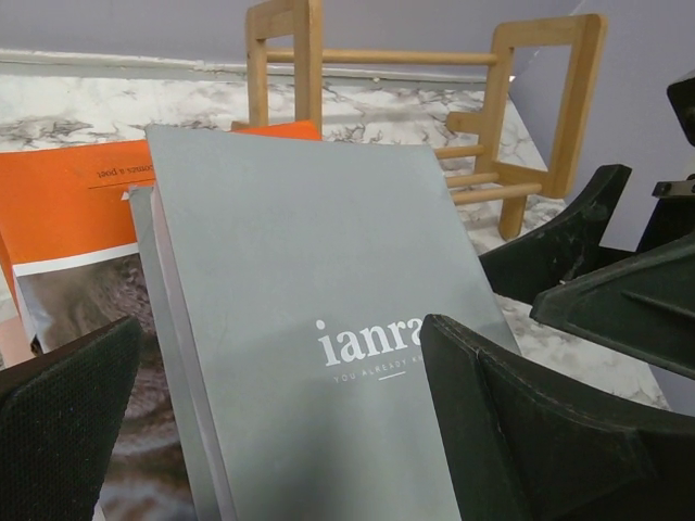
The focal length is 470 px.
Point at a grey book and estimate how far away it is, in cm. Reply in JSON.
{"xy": [314, 250], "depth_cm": 19.2}
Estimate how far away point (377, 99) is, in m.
0.696
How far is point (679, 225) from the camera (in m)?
0.259
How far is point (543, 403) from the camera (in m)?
0.078
